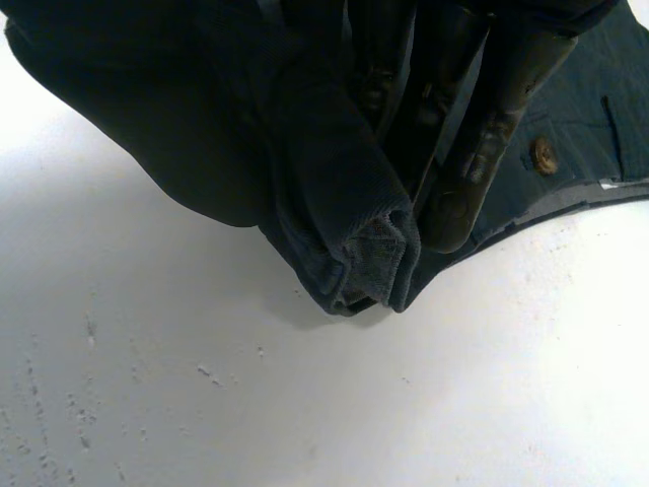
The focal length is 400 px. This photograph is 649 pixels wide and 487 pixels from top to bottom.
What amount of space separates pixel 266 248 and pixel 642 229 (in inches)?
9.47

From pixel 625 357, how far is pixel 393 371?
0.452 ft

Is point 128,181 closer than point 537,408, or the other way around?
point 128,181

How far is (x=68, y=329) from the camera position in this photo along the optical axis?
10.5 centimetres

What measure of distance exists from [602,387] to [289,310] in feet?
0.51

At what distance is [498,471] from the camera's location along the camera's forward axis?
5.69 inches

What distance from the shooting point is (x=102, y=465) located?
9.9 centimetres

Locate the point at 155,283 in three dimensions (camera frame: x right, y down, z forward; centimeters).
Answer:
(-4.8, 1.3, 11.6)

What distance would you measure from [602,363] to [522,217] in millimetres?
78

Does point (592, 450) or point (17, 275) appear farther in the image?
point (592, 450)

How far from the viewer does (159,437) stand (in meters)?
0.10

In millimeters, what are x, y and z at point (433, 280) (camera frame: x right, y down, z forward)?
(45, 16, 159)

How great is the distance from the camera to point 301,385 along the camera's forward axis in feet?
0.41

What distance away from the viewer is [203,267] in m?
0.12

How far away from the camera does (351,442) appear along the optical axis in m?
0.12

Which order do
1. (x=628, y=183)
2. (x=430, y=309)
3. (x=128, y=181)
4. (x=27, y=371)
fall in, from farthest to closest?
(x=628, y=183), (x=430, y=309), (x=128, y=181), (x=27, y=371)

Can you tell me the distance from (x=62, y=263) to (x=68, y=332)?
0.02 meters

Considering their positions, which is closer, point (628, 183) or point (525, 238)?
point (525, 238)

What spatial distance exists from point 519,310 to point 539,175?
0.250 ft

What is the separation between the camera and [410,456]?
0.13 metres

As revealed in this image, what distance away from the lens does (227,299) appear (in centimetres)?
12.3

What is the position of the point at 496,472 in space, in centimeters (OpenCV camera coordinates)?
(6.4, 8.4, 14.4)

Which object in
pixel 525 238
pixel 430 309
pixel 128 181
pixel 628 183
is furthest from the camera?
pixel 628 183
